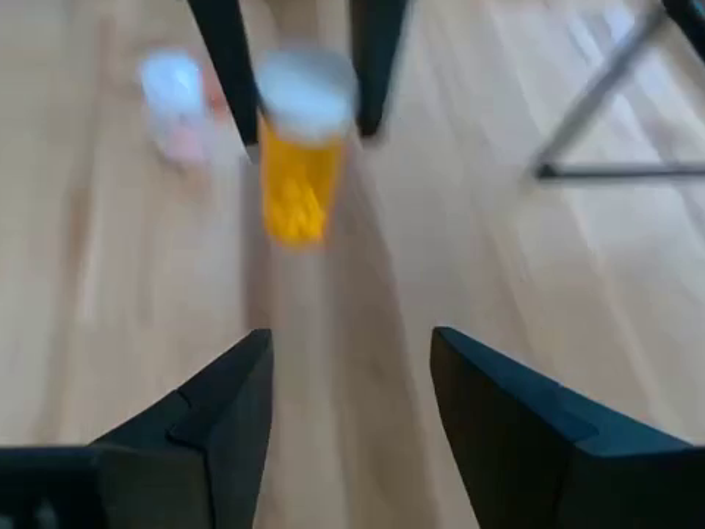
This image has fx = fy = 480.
point [366, 338] minus point [124, 406] depth (mm) = 40
point [434, 473] depth estimate (mm) = 238
proximity winner point [397, 44] vs point [539, 423] = point [539, 423]
camera-nearest of point [598, 235] and point [500, 443] = point [500, 443]
distance from point [539, 423] to point [598, 235] (mm) = 298
